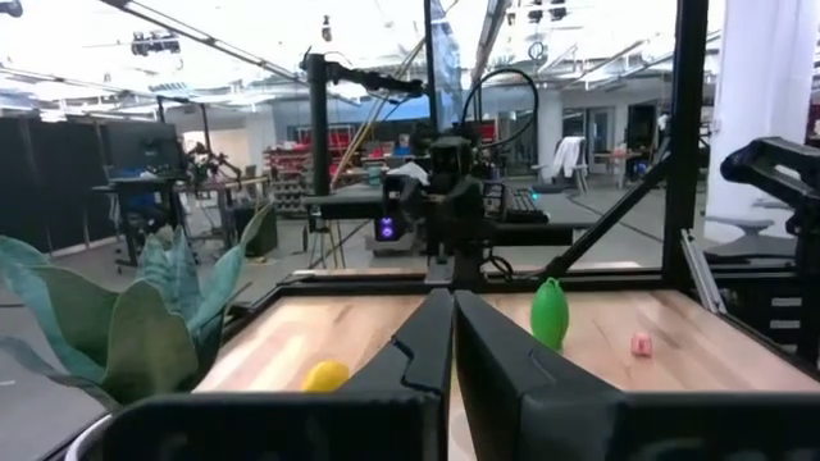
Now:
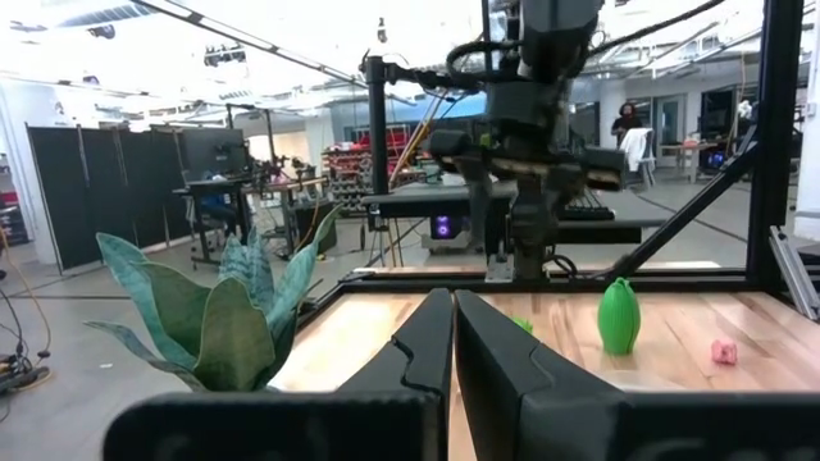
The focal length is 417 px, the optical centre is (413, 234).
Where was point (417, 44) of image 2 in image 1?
[362, 43]
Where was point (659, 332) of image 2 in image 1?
[586, 328]
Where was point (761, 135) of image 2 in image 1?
[674, 147]
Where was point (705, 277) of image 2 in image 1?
[626, 276]
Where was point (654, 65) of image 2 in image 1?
[586, 78]
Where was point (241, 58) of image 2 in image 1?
[174, 48]
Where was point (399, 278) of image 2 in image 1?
[339, 280]
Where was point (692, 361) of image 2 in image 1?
[614, 354]
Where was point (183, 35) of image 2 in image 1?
[107, 20]
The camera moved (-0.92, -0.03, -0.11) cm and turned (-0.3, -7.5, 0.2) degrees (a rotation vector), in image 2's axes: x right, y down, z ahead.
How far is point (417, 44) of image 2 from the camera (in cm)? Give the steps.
Match in image 1: (362, 43)
Lens distortion: small
Without the rotation = (362, 43) rotated by (0.3, 7.5, -0.2) degrees = (416, 42)
Parallax in y = 42 − 44 = -2 px, too small to triangulate
Depth by eye ≈ 479.0 cm
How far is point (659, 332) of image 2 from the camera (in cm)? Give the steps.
Match in image 1: (586, 328)
Lens distortion: small
Without the rotation = (586, 328) rotated by (0.3, 7.5, -0.2) degrees = (654, 331)
Parallax in x = 654 − 659 = -5 px, too small to triangulate
Depth by eye ≈ 55.7 cm
